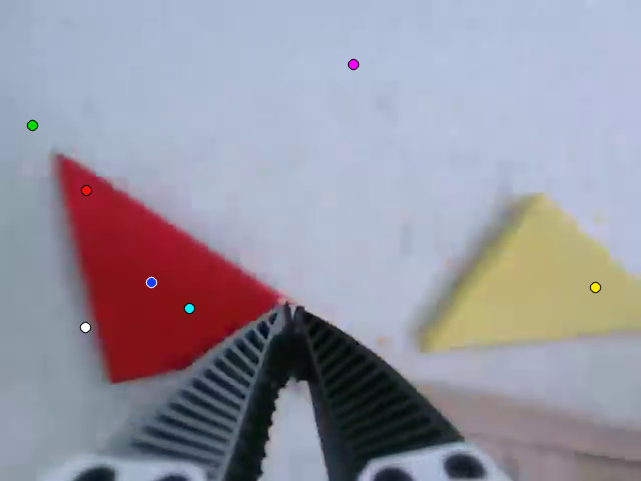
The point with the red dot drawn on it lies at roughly 5 inches from the camera.
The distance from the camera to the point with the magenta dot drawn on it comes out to 6 inches.
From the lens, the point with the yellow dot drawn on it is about 6 inches away.
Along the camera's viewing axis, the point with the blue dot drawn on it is 5 inches out.
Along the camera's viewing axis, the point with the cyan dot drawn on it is 5 inches out.
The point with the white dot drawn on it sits 5 inches from the camera.
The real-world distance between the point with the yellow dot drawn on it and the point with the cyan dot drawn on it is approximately 5 inches.
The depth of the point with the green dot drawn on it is 5 inches.
